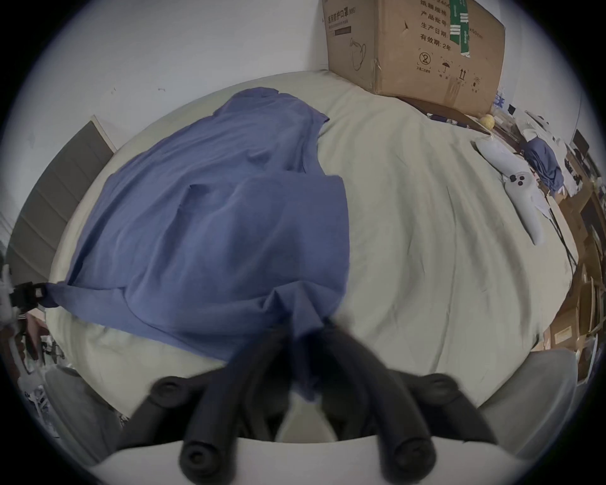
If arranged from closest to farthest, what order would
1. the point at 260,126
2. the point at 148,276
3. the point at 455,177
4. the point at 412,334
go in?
1. the point at 412,334
2. the point at 148,276
3. the point at 455,177
4. the point at 260,126

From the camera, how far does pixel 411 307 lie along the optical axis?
0.109 metres

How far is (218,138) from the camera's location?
0.244 m

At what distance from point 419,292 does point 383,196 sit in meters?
0.093

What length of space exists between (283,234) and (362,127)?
217mm

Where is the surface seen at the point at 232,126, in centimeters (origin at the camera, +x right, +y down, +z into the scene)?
(-12.7, -20.9, 26.3)

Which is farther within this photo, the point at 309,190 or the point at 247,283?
the point at 309,190

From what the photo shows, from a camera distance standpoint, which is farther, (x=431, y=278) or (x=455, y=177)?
(x=455, y=177)

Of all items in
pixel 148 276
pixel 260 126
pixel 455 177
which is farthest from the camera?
pixel 260 126

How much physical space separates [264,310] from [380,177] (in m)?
0.167

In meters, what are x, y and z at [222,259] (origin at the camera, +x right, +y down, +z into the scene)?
(-0.062, 0.013, 0.130)

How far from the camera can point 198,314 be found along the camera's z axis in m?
0.110

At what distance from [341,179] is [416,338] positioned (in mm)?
153

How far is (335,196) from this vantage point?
0.513 ft

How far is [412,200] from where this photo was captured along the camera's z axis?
0.151 metres

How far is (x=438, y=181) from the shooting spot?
0.162 metres

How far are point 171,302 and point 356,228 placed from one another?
0.163 metres

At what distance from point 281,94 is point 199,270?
16.11 inches

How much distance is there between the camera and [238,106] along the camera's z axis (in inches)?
12.14

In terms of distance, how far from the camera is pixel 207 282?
123 mm

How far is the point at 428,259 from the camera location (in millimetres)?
122

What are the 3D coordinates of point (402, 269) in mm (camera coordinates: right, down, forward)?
(76, 20, 121)

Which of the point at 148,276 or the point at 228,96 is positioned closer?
the point at 148,276
